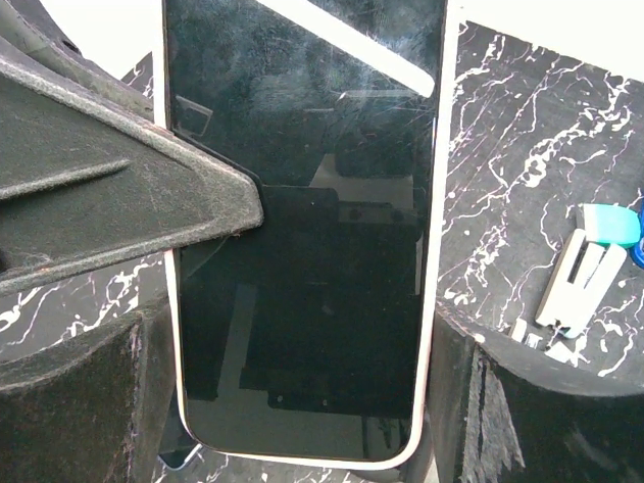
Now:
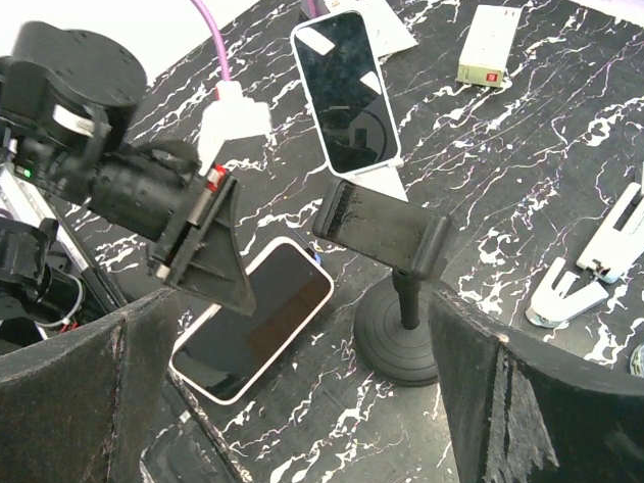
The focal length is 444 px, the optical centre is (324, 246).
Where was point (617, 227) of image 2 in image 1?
[570, 279]
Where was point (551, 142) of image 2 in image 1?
[492, 186]
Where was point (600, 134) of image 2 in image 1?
[537, 173]
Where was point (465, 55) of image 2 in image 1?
hidden
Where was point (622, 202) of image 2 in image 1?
[571, 252]
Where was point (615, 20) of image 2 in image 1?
[533, 47]
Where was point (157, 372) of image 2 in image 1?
on the gripper
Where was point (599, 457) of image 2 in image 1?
on the gripper
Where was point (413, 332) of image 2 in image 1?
hidden
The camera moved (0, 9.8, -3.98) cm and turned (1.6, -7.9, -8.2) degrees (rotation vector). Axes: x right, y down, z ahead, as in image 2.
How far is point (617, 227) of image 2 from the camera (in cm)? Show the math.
Match in image 1: (570, 279)
Lens distortion: small
Without the rotation = (570, 279) rotated by (-1.6, 7.9, 8.2) degrees = (649, 338)
Shift in y = 338 - 227 = 111 px
Pixels from centre = 338 - 246 = 92 px
Depth = (focal length · move down - pixels from centre · move ahead) / shift = (444 · 9.8 - 92 · (-3.98)) / 111 = (4351.2 - (-366.16)) / 111 = 4717.36 / 111 = 42.5 cm
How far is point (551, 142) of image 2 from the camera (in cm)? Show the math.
Match in image 1: (492, 186)
Lens distortion: small
Without the rotation = (492, 186) rotated by (-1.6, 7.9, 8.2) degrees = (572, 226)
Shift in y = 226 - 142 = 84 px
Pixels from centre = 226 - 246 = -20 px
Depth = (focal length · move down - pixels from centre · move ahead) / shift = (444 · 9.8 - (-20) · (-3.98)) / 84 = (4351.2 - 79.6) / 84 = 4271.6 / 84 = 50.9 cm
